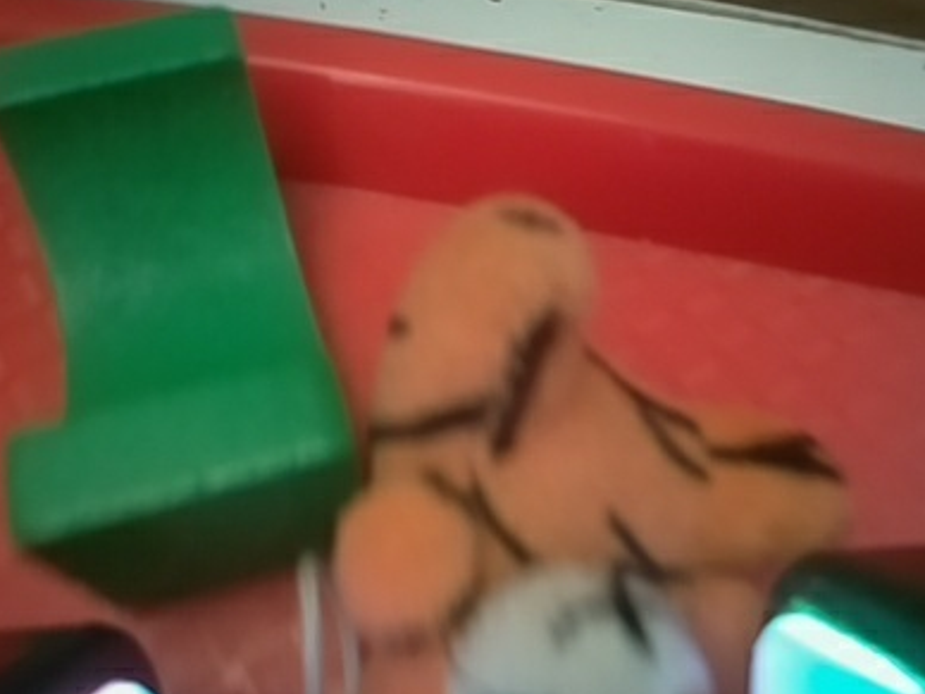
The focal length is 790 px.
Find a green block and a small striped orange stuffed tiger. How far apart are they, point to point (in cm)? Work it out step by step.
Green block: at (199, 463), depth ~ 7.2 cm
Small striped orange stuffed tiger: at (559, 542), depth ~ 6.7 cm
Difference in the image plane ~ 3.3 cm
Depth difference = 7.2 - 6.7 = 0.5 cm
Distance = sqrt(difference in the image plane**2 + depth difference**2) = sqrt(3.3**2 + 0.5**2) = 3.3 cm
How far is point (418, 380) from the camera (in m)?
0.07
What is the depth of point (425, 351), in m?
0.07
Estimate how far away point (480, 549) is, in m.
0.07
